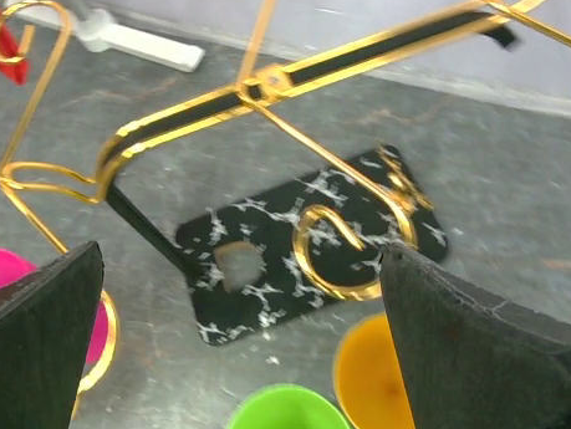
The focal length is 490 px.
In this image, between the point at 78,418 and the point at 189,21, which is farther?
the point at 189,21

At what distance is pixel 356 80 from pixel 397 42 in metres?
0.330

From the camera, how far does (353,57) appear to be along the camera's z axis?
0.273 metres

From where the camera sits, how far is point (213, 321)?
489 millimetres

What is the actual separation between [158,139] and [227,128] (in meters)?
0.334

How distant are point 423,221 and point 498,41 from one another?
0.228 metres

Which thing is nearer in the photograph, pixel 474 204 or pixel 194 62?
pixel 474 204

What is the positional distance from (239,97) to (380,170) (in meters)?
0.287

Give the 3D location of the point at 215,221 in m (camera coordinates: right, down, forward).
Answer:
(-0.077, 0.008, 0.530)

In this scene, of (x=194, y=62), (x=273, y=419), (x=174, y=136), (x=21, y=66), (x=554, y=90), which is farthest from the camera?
(x=194, y=62)

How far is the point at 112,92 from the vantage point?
646 mm

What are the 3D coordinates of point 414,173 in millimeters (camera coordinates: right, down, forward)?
(139, -45, 539)

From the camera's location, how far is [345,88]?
592 millimetres

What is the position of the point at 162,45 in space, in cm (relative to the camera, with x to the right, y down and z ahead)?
(-16.4, -22.6, 63.1)

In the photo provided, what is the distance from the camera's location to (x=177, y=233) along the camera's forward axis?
0.533 m

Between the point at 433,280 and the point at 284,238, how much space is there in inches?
15.74

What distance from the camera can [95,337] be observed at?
513 mm

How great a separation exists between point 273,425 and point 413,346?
271 mm

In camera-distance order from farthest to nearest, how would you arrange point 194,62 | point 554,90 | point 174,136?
point 194,62 → point 554,90 → point 174,136

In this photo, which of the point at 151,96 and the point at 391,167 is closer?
the point at 391,167

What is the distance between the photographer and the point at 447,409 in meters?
0.105

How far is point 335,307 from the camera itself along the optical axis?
49.7 cm

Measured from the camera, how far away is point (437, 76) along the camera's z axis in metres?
0.560
